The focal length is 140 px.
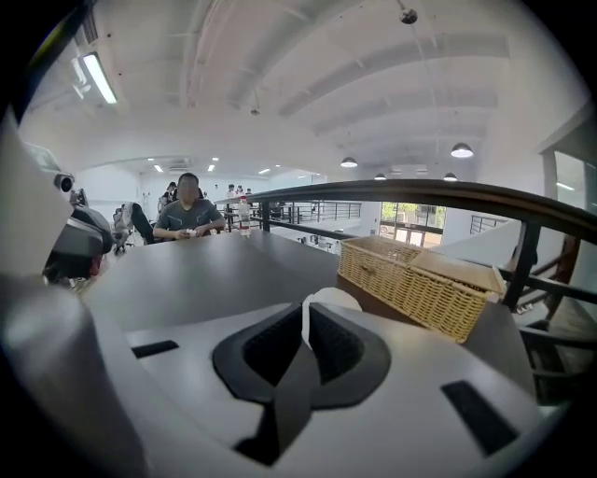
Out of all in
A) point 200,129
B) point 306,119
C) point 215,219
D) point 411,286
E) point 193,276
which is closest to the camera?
point 411,286

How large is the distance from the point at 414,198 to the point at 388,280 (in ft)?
0.988

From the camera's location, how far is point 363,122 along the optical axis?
138.50 inches

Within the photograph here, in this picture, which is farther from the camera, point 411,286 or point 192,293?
point 192,293

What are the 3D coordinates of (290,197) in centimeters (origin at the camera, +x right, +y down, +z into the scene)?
(-8.7, -23.0, 84.8)

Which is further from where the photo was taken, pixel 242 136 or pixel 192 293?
pixel 242 136

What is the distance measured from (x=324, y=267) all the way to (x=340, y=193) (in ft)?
1.095

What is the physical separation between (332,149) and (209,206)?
18.732ft

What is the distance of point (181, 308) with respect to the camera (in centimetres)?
20.0

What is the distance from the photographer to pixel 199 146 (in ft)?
9.527

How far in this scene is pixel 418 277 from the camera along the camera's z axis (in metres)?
0.185

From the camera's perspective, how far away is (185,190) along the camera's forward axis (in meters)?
0.952

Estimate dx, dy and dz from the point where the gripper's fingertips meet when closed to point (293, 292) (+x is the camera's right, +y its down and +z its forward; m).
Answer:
(-0.017, 0.069, 0.176)

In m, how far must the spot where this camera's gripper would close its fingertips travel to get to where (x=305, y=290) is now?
0.196

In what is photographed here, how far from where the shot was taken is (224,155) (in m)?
3.447

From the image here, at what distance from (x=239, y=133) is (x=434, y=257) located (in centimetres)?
470.2

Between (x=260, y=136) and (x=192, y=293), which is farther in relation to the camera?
(x=260, y=136)

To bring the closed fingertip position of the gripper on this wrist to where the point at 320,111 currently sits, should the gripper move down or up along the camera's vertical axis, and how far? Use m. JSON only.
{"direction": "up", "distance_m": 3.700}

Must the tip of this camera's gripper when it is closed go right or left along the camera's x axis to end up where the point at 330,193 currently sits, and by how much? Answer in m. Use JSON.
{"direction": "right", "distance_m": 0.124}

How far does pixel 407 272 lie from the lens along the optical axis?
0.664ft

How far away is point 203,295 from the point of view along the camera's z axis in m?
0.249

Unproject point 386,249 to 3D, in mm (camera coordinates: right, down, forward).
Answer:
(225, 41, 354)

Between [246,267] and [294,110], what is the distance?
4.829 metres

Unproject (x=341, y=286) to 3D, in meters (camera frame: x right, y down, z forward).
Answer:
(0.085, 0.117, 0.304)

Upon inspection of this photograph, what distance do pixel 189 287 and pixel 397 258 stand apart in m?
0.522

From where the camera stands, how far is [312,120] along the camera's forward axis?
3.854 meters

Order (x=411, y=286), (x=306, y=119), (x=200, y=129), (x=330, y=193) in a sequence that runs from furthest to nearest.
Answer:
(x=306, y=119)
(x=200, y=129)
(x=330, y=193)
(x=411, y=286)
